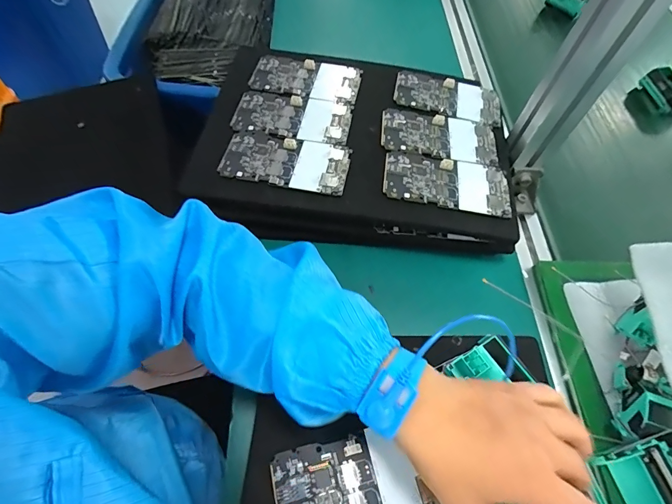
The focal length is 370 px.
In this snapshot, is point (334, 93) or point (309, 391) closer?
point (309, 391)

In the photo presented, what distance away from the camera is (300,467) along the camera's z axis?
0.29 meters

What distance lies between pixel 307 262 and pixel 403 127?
0.24 meters

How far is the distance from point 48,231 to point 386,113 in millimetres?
351

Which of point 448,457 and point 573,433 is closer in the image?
point 448,457

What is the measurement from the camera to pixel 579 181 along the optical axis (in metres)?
0.61

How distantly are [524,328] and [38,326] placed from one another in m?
0.39

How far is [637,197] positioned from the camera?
1.933 feet

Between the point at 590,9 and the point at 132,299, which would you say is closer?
the point at 132,299

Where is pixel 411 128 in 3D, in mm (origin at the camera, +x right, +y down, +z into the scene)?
(87, -143, 430)

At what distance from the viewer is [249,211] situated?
382 millimetres

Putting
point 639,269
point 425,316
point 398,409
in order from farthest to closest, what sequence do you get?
1. point 425,316
2. point 639,269
3. point 398,409

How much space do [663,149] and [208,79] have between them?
2.502ft

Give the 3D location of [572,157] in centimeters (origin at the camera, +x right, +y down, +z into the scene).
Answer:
(37.2, -14.9, 58.6)

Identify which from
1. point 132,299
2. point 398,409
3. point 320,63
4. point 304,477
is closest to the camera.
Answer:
point 398,409

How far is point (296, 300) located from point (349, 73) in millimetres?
345

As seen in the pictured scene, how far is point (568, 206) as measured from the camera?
629 mm

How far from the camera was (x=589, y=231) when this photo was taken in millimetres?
619

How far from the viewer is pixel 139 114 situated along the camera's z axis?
625 mm

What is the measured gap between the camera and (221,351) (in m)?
0.26

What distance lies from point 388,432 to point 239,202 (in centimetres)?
25.7

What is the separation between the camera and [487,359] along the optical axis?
0.30 m

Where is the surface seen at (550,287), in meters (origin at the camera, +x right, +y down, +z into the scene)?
(0.224, 0.037, 0.389)
